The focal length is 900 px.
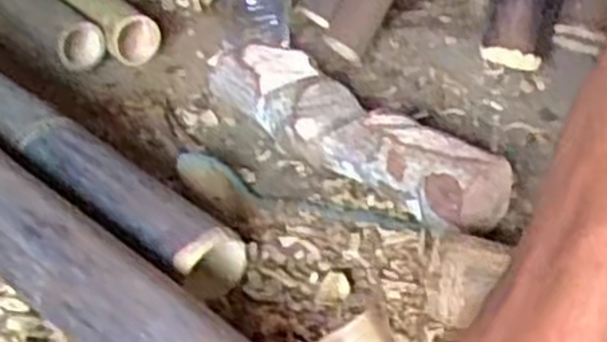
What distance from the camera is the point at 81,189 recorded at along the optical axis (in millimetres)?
691

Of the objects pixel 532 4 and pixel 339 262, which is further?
pixel 532 4

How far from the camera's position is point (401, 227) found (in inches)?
28.79

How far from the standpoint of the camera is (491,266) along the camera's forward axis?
1.977 ft

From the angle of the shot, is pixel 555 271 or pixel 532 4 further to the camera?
pixel 532 4

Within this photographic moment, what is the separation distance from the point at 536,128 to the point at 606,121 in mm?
563

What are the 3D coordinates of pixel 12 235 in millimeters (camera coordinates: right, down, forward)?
(-189, 43, 626)

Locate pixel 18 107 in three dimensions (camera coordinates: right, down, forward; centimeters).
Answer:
(-22.3, -4.8, 76.2)

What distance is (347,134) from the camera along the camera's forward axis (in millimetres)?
752

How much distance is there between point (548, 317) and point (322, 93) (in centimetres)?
54.7

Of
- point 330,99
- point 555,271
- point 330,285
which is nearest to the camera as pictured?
point 555,271

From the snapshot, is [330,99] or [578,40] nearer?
[330,99]

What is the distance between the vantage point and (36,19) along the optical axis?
0.99m

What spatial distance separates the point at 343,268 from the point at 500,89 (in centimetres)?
32.8

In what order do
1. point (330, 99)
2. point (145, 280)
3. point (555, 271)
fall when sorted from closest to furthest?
1. point (555, 271)
2. point (145, 280)
3. point (330, 99)

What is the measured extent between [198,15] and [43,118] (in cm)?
35.4

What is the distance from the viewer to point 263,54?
85.9 centimetres

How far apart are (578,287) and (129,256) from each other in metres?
0.40

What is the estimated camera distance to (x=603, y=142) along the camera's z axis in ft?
0.97

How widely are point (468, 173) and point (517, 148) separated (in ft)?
0.51

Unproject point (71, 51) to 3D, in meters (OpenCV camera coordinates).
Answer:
(-0.229, -0.118, 0.962)

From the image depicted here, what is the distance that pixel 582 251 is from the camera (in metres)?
0.28

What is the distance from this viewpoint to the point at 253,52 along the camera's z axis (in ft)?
2.84
